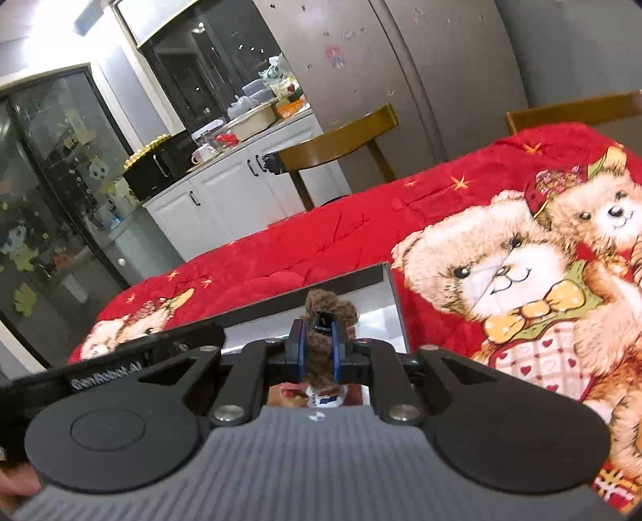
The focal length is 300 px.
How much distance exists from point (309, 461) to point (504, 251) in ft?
0.723

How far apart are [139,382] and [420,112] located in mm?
1241

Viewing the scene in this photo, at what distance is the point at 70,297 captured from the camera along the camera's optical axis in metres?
1.258

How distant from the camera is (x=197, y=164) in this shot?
1649mm

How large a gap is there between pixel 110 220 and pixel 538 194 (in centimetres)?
222.0

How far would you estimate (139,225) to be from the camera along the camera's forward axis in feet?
6.347

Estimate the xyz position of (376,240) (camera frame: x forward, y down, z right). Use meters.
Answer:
(0.299, -0.015, 0.059)

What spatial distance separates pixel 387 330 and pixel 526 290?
0.336ft

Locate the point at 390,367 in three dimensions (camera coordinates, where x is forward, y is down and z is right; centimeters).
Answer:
(7.8, 3.1, 2.0)

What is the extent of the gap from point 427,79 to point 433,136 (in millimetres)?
246

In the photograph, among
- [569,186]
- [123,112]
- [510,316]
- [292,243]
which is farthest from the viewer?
[123,112]

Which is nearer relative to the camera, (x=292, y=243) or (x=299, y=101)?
(x=292, y=243)

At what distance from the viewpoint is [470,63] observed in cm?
88.9

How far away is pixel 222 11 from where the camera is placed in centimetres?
144.0

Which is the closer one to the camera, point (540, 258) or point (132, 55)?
point (540, 258)

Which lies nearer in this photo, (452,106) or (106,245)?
(452,106)

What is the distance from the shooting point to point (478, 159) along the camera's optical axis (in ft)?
1.052

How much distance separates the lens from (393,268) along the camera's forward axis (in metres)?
0.252

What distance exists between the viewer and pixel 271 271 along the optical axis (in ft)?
1.128

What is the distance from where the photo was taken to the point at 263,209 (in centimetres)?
175.9

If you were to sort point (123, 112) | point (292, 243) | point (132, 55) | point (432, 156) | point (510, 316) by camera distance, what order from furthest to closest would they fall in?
point (123, 112) → point (132, 55) → point (432, 156) → point (292, 243) → point (510, 316)

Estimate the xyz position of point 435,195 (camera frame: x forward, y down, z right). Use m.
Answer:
(0.307, -0.065, 0.129)

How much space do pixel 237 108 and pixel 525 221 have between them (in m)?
1.626
